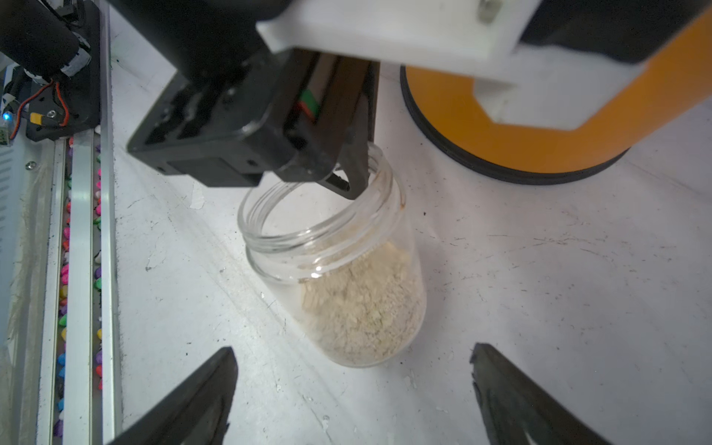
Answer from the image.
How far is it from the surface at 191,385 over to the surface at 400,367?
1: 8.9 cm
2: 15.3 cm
2
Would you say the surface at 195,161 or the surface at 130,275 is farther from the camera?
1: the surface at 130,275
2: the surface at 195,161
1
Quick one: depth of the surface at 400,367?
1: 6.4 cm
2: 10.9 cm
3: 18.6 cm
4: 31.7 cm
3
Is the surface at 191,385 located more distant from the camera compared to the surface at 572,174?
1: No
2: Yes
1
